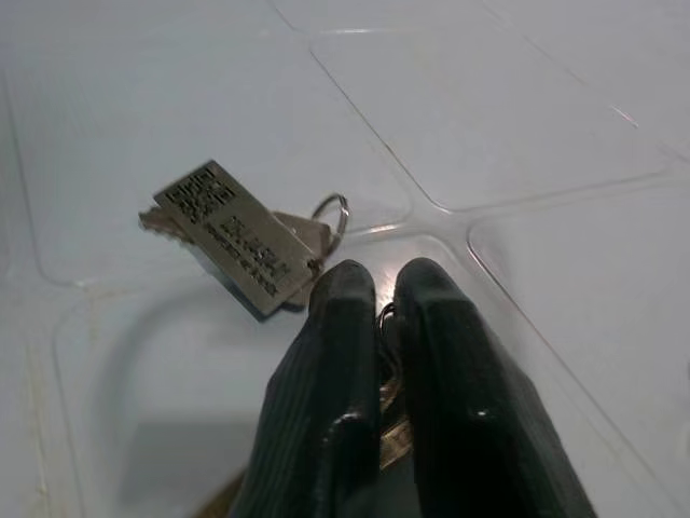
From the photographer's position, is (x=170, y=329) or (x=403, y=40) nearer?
(x=170, y=329)

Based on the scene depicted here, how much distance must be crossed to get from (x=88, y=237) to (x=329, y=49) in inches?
4.60

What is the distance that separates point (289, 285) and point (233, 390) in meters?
0.027

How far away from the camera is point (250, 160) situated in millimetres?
129

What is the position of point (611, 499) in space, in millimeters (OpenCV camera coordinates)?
(57, 52, 92)

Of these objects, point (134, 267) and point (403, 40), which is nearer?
point (134, 267)

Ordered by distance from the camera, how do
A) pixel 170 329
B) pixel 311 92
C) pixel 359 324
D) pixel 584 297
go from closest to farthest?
pixel 359 324
pixel 170 329
pixel 584 297
pixel 311 92

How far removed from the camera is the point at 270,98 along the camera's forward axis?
0.150 meters

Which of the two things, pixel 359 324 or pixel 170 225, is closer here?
pixel 359 324

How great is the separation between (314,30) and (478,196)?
0.335 feet

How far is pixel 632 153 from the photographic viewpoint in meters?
0.165

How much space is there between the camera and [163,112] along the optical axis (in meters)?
0.137

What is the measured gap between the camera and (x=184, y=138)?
0.431ft

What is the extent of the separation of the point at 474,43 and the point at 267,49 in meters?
0.092

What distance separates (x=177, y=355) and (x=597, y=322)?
0.108m

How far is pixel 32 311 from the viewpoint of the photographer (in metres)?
0.096

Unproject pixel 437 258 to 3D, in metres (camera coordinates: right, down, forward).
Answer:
(0.026, 0.001, 0.123)

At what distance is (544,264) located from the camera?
126mm

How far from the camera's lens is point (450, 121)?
0.157 m

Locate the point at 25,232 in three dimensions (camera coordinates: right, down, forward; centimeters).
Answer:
(-7.9, -0.5, 10.7)

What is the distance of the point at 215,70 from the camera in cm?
15.4

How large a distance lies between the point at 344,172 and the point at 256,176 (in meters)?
0.027

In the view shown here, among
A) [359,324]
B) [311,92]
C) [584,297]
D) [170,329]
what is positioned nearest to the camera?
[359,324]
